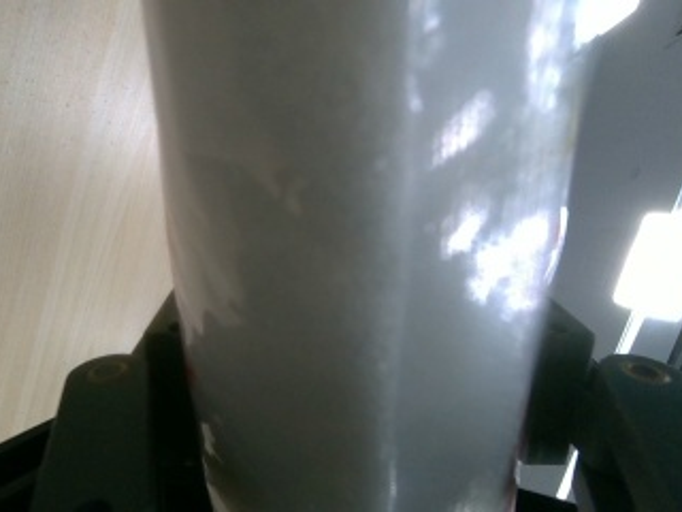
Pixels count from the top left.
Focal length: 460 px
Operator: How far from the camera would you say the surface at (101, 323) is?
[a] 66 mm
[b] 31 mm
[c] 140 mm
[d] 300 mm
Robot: d
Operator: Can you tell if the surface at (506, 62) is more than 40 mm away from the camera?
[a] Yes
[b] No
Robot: a
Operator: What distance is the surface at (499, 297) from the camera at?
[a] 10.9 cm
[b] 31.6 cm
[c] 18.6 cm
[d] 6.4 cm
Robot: d
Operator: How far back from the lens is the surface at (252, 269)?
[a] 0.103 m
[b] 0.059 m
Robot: b
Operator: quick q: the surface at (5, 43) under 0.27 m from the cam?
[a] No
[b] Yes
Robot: b
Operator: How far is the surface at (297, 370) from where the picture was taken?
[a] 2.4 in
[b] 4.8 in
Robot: a
